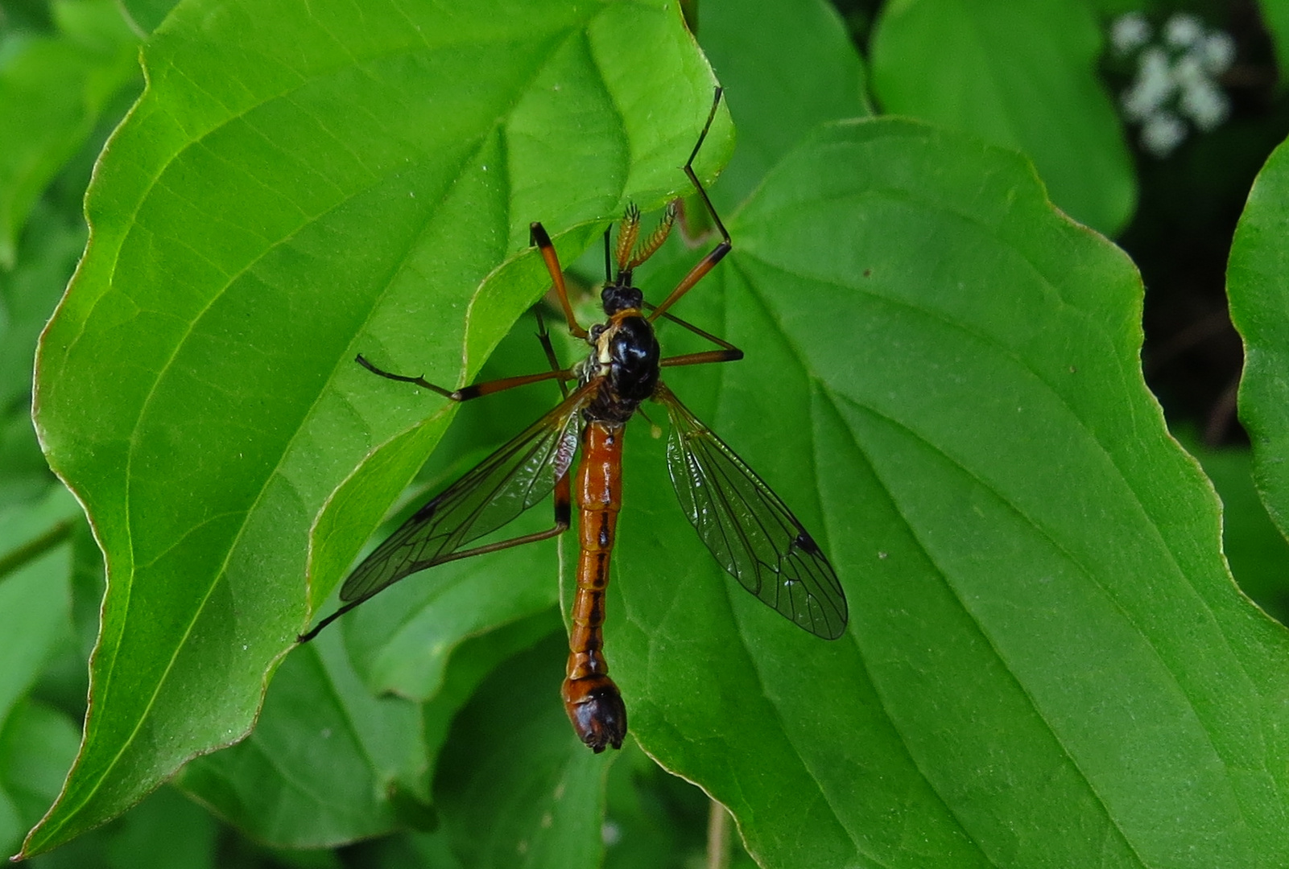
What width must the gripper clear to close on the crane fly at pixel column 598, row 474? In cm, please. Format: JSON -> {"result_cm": 2.1}
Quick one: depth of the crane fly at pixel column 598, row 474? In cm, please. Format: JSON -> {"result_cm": 6.2}
